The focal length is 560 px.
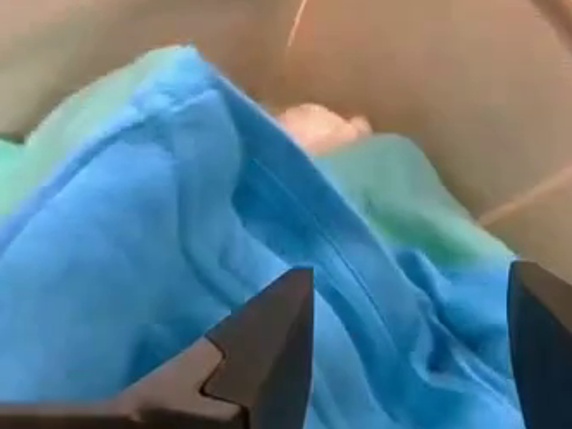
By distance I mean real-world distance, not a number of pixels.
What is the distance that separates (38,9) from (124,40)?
0.115ft

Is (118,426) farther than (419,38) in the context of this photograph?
No

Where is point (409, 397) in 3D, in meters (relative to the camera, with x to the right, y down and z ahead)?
(0.043, 0.063, 0.190)

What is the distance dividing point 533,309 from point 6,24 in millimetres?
169

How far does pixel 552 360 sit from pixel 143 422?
0.06 metres

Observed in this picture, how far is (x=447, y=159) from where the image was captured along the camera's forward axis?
9.88 inches

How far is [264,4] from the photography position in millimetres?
242

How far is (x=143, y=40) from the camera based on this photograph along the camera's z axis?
21.4 centimetres

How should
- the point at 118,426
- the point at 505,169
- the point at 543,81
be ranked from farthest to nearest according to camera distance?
the point at 505,169 → the point at 543,81 → the point at 118,426

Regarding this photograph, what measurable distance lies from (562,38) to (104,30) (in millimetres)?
156

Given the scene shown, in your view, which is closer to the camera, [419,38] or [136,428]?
[136,428]

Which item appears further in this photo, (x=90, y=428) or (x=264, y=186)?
(x=264, y=186)

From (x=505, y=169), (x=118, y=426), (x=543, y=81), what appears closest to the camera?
(x=118, y=426)

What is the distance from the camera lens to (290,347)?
0.08 metres

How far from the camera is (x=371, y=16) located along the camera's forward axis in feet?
0.79

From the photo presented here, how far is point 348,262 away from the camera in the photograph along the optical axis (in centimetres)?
19.8

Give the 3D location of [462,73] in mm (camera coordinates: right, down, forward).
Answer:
(71, -57, 217)

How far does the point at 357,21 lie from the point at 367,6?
0.038ft

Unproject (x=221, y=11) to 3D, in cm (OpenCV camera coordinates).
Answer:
(-2.6, -8.3, 22.9)

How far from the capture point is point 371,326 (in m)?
0.19

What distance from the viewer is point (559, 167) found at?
0.666 feet

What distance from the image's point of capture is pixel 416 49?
23.0 cm

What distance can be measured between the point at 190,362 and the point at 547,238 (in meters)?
0.20
